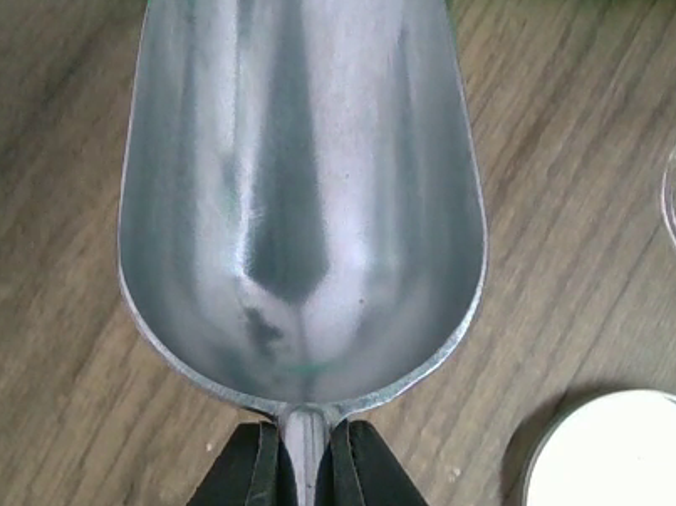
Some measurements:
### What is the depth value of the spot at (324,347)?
Approximately 9.8 cm.

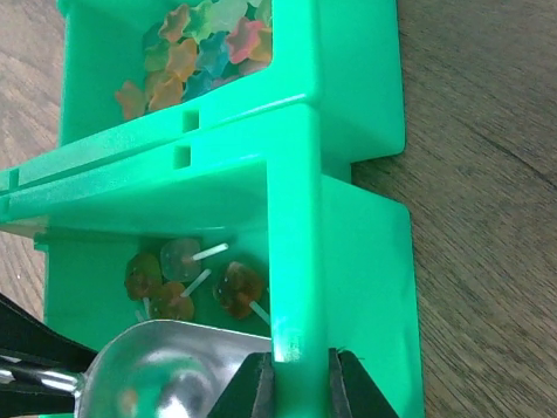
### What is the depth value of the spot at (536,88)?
Approximately 13.7 cm.

